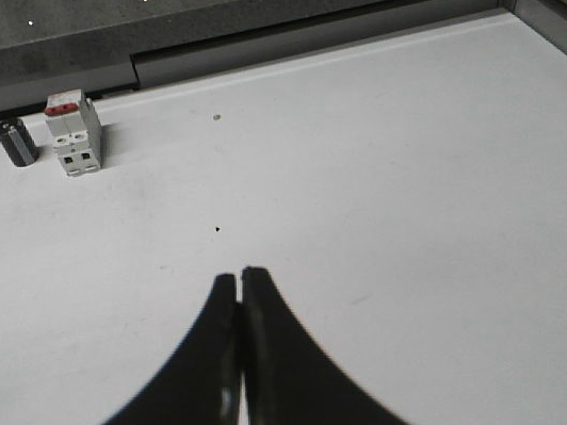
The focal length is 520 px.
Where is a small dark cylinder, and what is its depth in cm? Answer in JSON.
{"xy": [11, 132], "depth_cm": 53.8}
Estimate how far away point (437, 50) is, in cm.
61.2
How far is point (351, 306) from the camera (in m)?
0.38
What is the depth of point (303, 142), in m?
0.53
